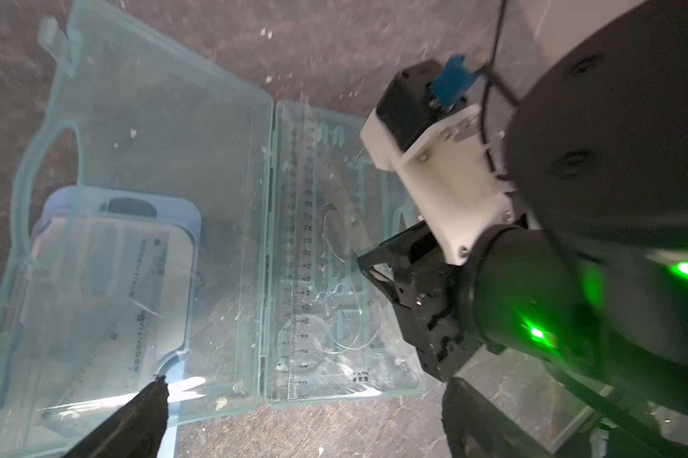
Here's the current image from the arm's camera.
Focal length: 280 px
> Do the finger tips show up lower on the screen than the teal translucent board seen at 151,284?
Yes.
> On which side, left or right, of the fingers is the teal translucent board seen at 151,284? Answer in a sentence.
To line up with the teal translucent board seen at 151,284, the gripper must shift left.
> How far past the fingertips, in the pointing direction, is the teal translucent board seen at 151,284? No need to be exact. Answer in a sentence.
The gripper's remaining advance to be level with the teal translucent board seen at 151,284 is 0.10 metres.
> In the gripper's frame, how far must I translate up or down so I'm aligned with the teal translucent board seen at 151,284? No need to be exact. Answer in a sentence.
The TCP, moving up or down in the end effector's frame to center on the teal translucent board seen at 151,284, needs to go 0.03 metres down.
